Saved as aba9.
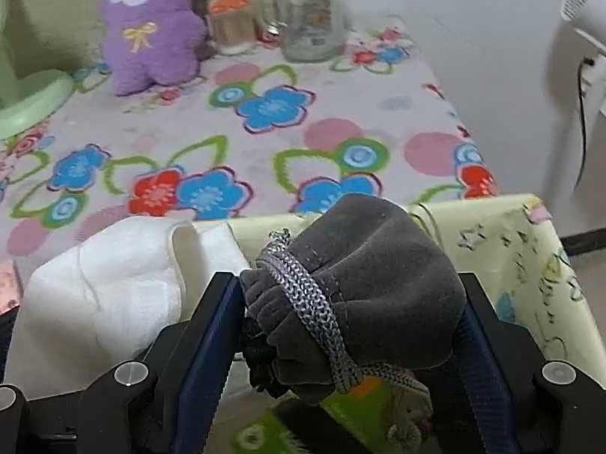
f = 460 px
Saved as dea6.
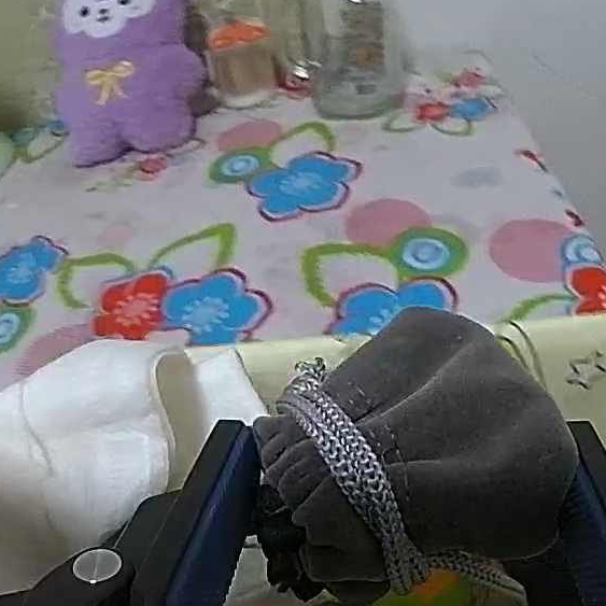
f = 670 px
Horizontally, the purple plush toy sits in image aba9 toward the left.
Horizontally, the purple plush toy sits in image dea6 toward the left.
